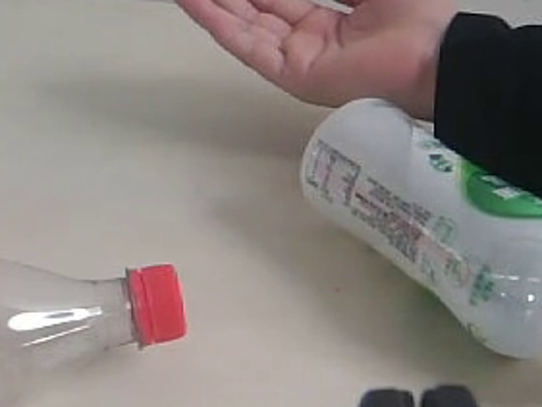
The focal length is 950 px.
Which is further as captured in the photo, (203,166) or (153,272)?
(203,166)

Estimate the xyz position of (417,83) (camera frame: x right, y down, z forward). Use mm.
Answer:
(68, -56, 439)

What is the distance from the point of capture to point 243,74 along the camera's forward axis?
2.072ft

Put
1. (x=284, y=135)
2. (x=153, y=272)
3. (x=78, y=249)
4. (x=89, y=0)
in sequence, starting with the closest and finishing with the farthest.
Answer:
(x=153, y=272) → (x=78, y=249) → (x=284, y=135) → (x=89, y=0)

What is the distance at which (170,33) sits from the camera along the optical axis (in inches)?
27.06

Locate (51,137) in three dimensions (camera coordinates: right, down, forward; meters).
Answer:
(-0.124, -0.038, 0.569)

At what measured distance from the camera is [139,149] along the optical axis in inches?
21.85

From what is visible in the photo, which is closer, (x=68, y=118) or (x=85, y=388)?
(x=85, y=388)

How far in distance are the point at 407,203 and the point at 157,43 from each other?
0.336 meters

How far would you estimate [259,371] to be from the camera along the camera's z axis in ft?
1.317

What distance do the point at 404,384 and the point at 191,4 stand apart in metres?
0.229

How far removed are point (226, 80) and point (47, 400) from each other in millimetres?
284

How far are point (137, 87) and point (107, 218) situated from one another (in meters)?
0.143

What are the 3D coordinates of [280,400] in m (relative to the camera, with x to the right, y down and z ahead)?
(0.004, 0.079, 0.387)

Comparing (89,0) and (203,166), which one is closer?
(203,166)

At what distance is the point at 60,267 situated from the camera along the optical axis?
46.9 centimetres

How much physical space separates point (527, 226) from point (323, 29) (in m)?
0.174

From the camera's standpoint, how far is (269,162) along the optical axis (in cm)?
53.7

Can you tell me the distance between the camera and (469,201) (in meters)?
0.368

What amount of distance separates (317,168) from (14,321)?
0.142 meters

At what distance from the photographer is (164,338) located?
378 millimetres

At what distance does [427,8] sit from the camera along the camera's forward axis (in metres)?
0.450

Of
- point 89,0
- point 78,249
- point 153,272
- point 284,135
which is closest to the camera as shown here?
point 153,272
